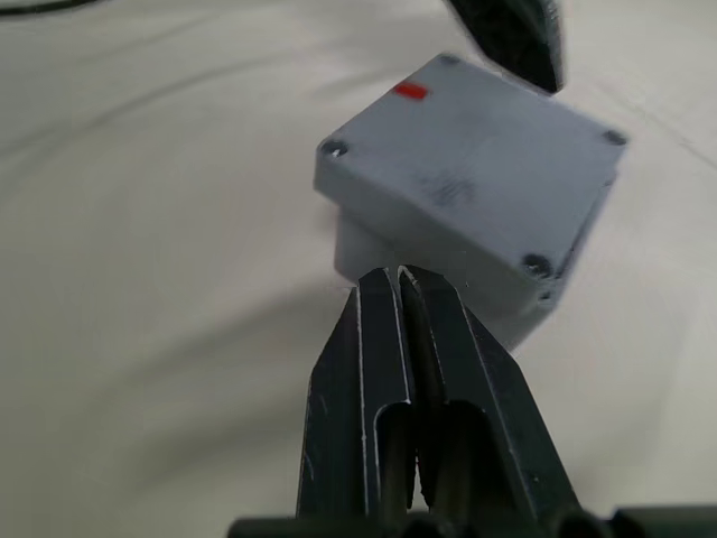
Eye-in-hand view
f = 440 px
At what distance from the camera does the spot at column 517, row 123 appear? 12.9 cm.
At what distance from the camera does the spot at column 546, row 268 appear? 9.3 cm.
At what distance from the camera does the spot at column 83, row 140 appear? 19.0 cm.
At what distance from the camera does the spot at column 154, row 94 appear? 21.3 cm.
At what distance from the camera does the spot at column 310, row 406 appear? 6.3 cm.
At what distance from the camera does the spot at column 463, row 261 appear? 10.2 cm.
